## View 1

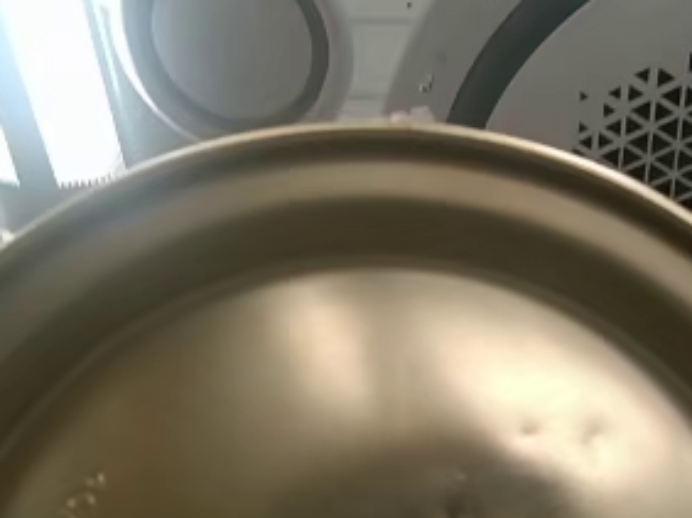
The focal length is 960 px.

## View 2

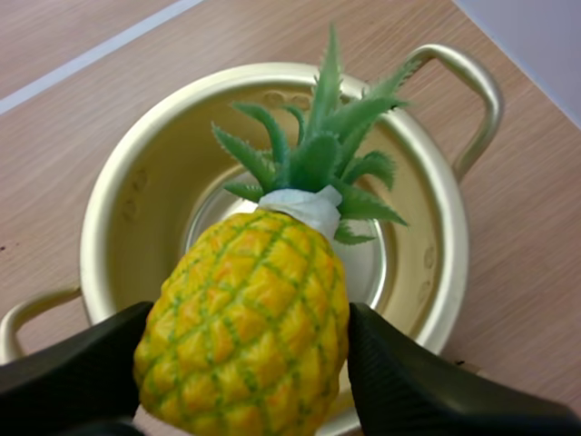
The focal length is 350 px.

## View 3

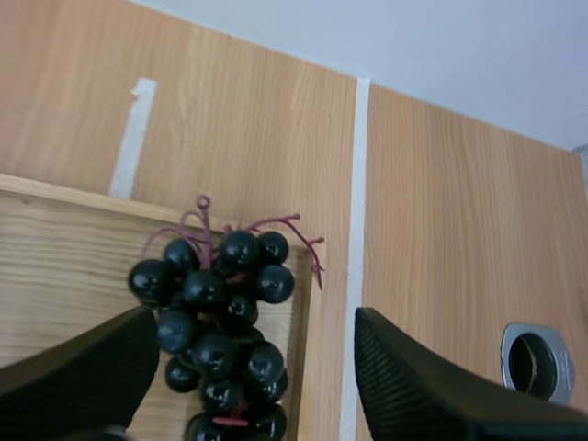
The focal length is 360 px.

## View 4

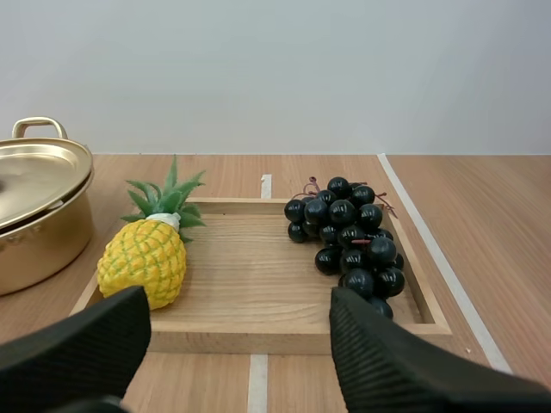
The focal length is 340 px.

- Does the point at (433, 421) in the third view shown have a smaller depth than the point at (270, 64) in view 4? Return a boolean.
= true
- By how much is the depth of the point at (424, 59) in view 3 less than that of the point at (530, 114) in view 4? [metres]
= 0.18
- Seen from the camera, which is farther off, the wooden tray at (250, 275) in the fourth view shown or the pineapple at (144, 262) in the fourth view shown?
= wooden tray
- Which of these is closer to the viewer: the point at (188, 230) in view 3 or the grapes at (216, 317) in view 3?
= grapes at (216, 317) in view 3
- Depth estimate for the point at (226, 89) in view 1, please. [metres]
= 1.26
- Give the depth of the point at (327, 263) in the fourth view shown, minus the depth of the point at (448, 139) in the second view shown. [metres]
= 0.05
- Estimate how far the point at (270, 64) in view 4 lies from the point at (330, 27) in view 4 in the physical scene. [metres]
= 0.08
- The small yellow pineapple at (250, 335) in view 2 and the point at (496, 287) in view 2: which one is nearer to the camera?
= small yellow pineapple at (250, 335) in view 2
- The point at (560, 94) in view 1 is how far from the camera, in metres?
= 1.07
